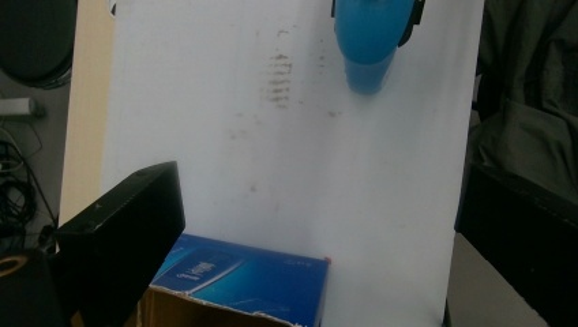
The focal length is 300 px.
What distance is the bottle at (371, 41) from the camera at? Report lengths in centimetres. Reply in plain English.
21.0 cm.
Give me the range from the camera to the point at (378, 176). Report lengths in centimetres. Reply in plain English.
The depth is 37.0 cm.
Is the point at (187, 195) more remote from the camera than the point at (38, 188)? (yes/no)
no
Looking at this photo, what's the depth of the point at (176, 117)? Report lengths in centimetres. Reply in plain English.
I'd estimate 42.4 cm.
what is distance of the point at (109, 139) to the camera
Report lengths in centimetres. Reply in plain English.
Around 44.7 cm.
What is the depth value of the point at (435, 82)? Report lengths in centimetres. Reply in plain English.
Looks like 35.7 cm.
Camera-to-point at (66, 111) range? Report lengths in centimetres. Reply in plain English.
The point at (66, 111) sits about 130.4 cm away.
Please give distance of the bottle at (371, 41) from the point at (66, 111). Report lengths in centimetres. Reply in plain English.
About 152.4 cm, straight-line.
